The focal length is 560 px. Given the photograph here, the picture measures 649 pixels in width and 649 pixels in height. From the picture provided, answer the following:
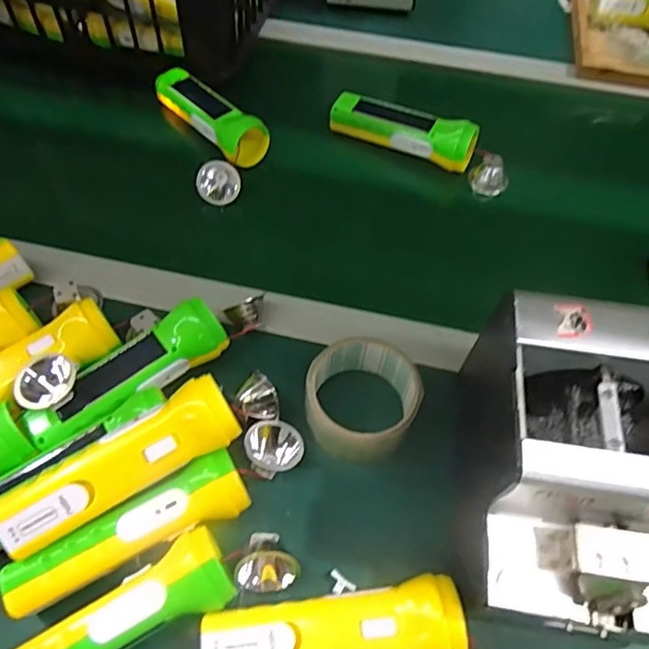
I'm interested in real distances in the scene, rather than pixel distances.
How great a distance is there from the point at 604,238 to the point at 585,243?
3.8 centimetres

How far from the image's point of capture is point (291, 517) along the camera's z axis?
42.2 centimetres

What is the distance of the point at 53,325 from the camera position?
0.448m

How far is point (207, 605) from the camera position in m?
0.358

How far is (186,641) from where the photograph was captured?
1.226ft

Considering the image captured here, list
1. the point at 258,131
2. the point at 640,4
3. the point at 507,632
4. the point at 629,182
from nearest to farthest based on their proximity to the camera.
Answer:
the point at 507,632 < the point at 258,131 < the point at 640,4 < the point at 629,182

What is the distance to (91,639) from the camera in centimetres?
33.4

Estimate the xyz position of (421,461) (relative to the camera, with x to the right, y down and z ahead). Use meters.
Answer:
(0.076, 0.108, 0.444)

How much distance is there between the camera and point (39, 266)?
1.665 ft

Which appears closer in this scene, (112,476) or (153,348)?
(112,476)

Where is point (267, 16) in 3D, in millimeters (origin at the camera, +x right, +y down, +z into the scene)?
(-78, -421, 751)

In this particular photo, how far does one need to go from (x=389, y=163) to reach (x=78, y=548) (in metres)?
0.503

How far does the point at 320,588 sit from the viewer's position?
392 mm

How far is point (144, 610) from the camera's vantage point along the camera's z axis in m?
0.344

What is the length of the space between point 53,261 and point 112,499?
254 millimetres

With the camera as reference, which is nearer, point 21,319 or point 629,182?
point 21,319

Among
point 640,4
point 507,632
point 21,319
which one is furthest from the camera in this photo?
point 640,4

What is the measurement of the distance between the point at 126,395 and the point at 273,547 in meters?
0.158

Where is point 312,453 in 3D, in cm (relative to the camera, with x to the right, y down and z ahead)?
(-0.9, 10.1, 43.9)

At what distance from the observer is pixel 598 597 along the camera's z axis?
323 mm

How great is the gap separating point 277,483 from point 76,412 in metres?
0.163

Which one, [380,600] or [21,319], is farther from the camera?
[21,319]
